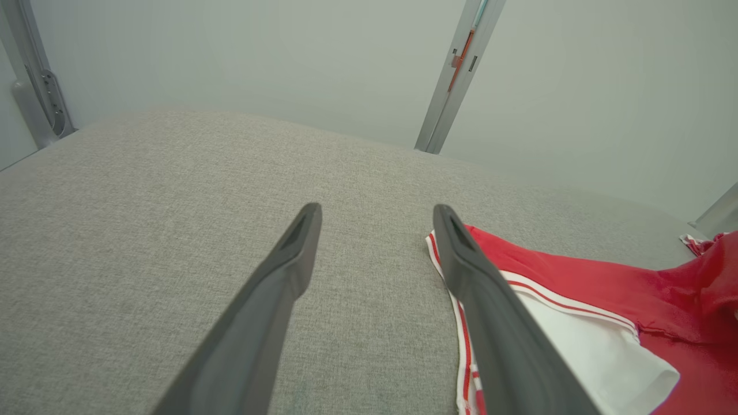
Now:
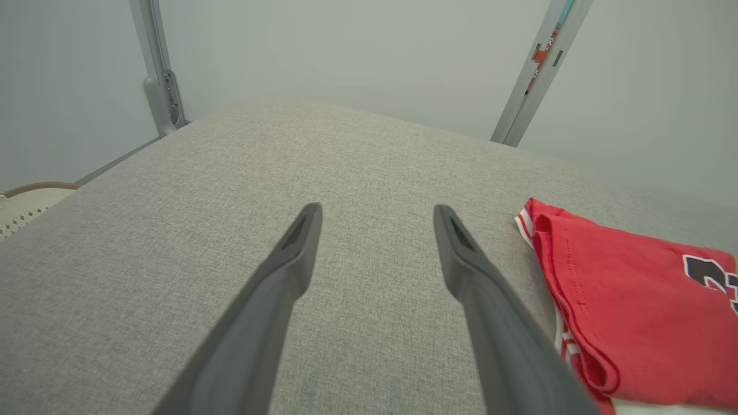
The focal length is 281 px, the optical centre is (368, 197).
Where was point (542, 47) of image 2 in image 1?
[458, 52]
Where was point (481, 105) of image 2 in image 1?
[404, 109]
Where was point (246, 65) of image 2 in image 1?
[144, 64]
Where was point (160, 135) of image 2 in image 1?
[39, 147]
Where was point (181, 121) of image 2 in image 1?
[68, 129]
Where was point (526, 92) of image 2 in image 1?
[445, 97]
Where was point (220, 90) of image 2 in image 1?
[114, 92]
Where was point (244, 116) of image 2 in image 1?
[118, 132]
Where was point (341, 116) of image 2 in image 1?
[243, 127]
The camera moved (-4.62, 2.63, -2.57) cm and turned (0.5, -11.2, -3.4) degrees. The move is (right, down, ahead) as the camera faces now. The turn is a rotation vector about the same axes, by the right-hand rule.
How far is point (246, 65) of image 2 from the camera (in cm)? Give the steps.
In image 1: (144, 64)
Lens distortion: too large to triangulate
Estimated depth ≈ 79.2 cm
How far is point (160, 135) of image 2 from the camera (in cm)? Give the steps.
In image 1: (39, 147)
Lens distortion: too large to triangulate
Estimated depth ≈ 81.5 cm
